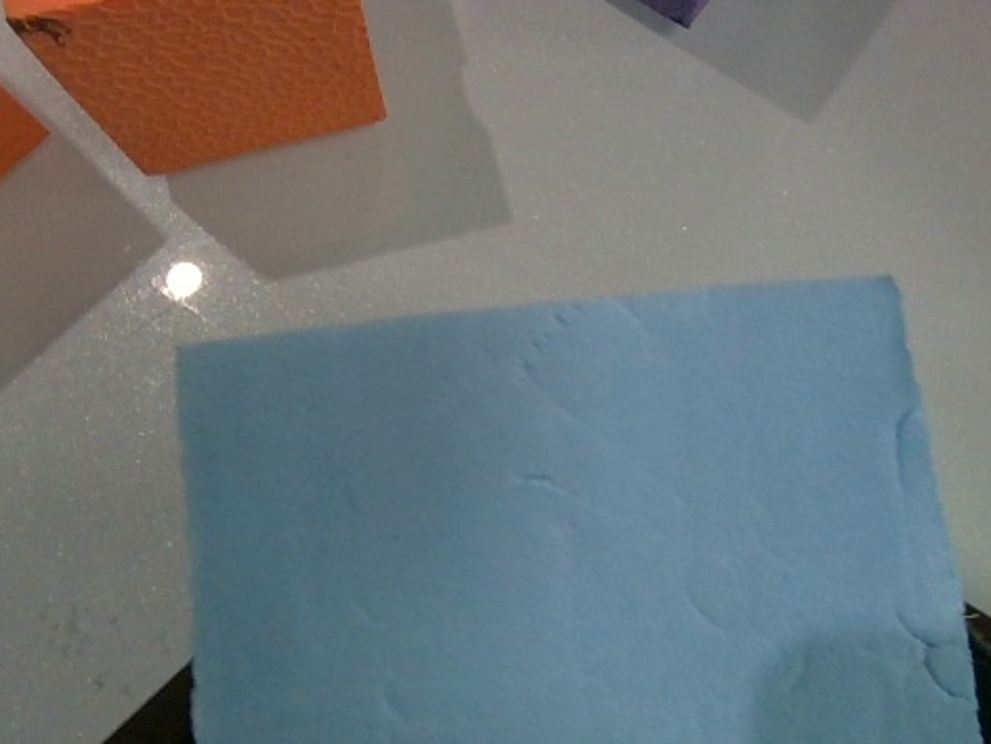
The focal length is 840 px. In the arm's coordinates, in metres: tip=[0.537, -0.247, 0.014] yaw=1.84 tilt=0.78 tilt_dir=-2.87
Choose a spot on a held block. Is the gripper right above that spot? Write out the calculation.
Held block: at (580, 612)
Where the gripper would land: (568, 590)
Error right in the picture ≈ -0.003 m
Error up in the picture ≈ -0.004 m
Picture right, in the arm's axes = (cos(yaw), sin(yaw)) = (cos(1.84), sin(1.84)) = (-0.266, 0.964)
Picture up, in the arm's axes = (-sin(yaw), cos(yaw)) = (-0.964, -0.266)
Move = error right × picture right + error up × picture up = -0.003 × (-0.266, 0.964) + (-0.004) × (-0.964, -0.266) = (0.005, -0.002) m
New position = tip + move = (0.537, -0.247) + (0.005, -0.002) = (0.542, -0.249) m
Distance to move = √(0.005² + (-0.002)²) = 0.005 m
Lined up (within 0.02 m)? 0.005 < 0.02, so yes
